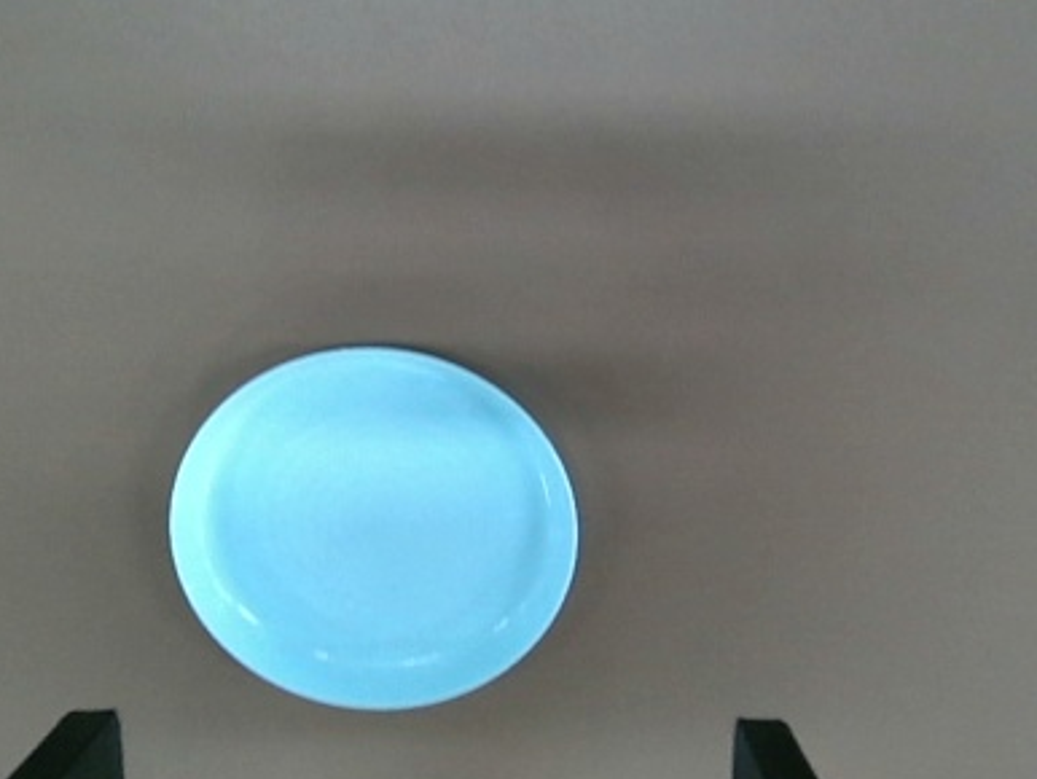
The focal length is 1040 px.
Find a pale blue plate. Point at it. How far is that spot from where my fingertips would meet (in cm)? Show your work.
Where the fingertips would meet: pixel (438, 745), depth ≈ 16.4 cm
Pale blue plate: pixel (372, 509), depth ≈ 48.7 cm
Ahead = object depth − fingertip depth = 48.7 − 16.4 = 32.3 cm
Right of the fingertips ≈ -5.2 cm
Down from the fingertips ≈ 0.7 cm
Straight-line distance = √(ahead² + right² + down²) = √(32.3² + (-5.2)² + 0.7²) = 32.7 cm
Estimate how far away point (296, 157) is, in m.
0.433
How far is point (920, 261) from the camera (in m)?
0.454
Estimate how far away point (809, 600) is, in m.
0.511
